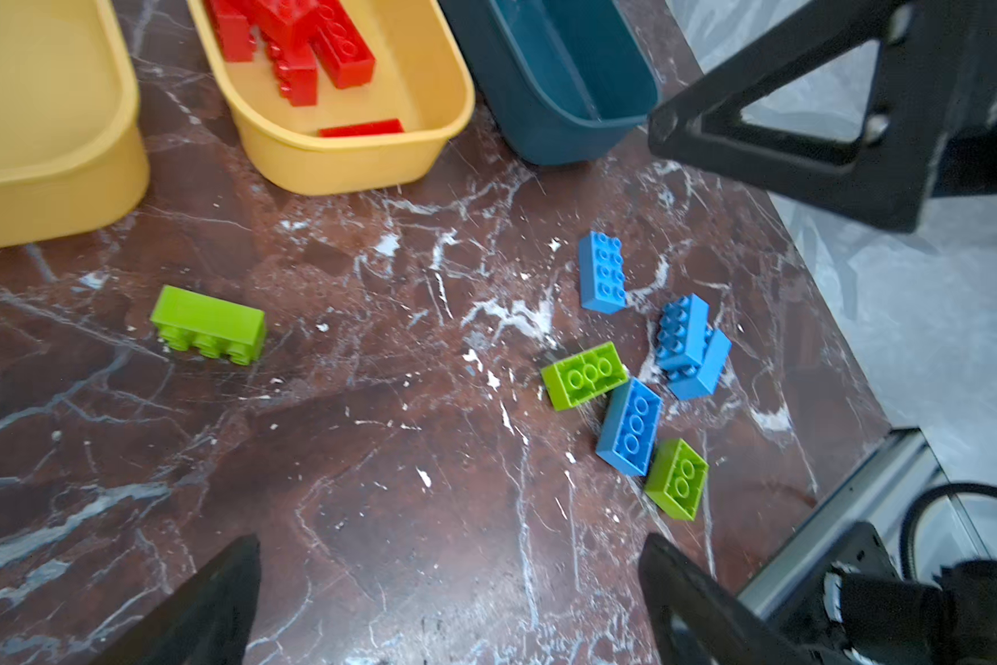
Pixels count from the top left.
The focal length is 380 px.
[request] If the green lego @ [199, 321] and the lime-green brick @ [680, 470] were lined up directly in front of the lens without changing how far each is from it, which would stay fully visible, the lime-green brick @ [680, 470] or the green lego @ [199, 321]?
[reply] The green lego.
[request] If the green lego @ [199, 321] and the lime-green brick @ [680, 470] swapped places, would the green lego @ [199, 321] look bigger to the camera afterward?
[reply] No.
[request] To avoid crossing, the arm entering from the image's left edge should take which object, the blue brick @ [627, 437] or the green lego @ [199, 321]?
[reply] The green lego.
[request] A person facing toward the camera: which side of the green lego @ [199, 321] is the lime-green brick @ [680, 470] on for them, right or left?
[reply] Left.
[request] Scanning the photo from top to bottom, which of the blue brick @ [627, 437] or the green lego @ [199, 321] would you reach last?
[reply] The blue brick.
